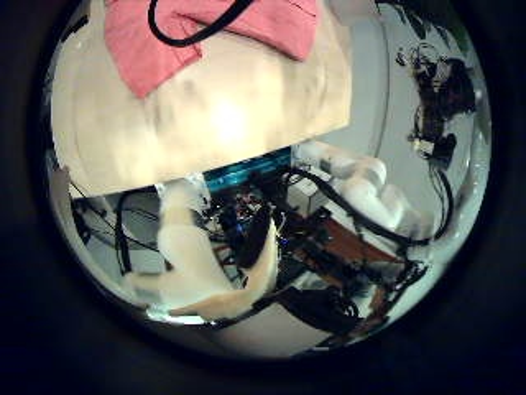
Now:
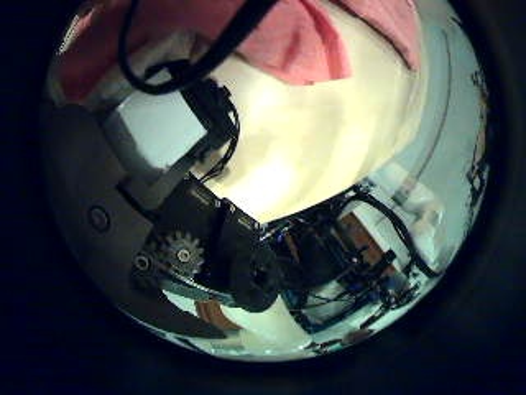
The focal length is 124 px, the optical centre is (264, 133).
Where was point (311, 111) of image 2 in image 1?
[203, 93]
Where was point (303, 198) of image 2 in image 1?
[217, 151]
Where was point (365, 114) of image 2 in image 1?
[243, 95]
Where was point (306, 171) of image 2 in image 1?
[210, 127]
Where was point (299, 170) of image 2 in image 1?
[205, 125]
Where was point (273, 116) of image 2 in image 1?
[186, 95]
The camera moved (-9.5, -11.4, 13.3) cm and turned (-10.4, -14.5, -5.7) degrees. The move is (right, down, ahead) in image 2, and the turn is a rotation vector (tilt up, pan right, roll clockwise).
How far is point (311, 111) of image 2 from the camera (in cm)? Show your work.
Match in image 1: (203, 93)
Lens distortion: too large to triangulate
Estimated depth ≈ 10.0 cm
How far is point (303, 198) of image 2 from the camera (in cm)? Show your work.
Match in image 1: (217, 151)
Lens distortion: too large to triangulate
Estimated depth ≈ 16.6 cm
